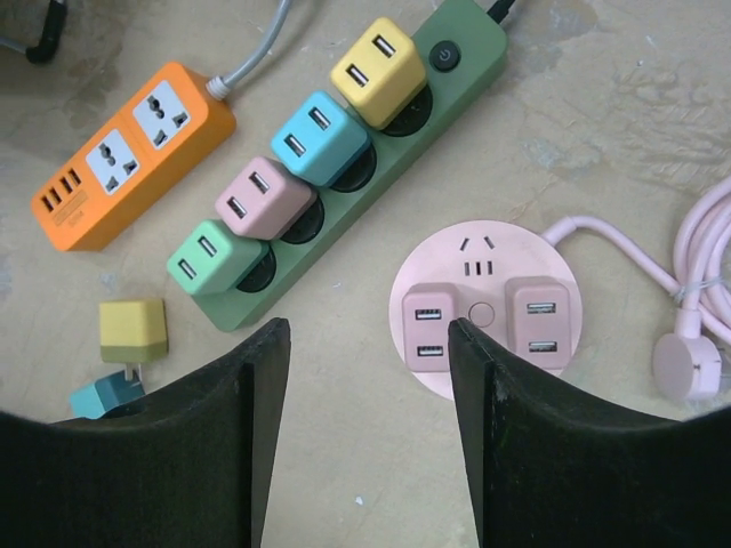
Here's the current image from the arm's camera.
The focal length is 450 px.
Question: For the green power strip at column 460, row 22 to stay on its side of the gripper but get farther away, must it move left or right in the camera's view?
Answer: right

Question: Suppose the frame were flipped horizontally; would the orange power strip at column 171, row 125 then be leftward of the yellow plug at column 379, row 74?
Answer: no

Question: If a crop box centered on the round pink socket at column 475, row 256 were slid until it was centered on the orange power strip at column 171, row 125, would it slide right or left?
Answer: left

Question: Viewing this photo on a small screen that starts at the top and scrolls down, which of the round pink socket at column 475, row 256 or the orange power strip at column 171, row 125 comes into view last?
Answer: the round pink socket

